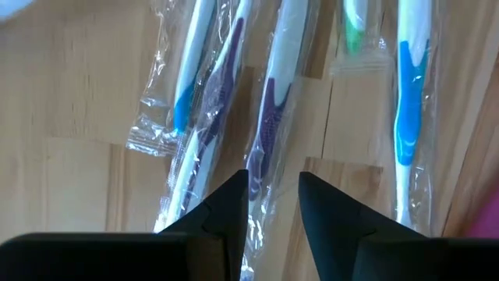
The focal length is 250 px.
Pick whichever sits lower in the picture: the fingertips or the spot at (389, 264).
the spot at (389, 264)

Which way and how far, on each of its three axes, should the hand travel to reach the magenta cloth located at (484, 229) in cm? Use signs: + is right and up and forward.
[+11.6, -3.5, +1.5]

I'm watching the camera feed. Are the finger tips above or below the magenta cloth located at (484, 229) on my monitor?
above

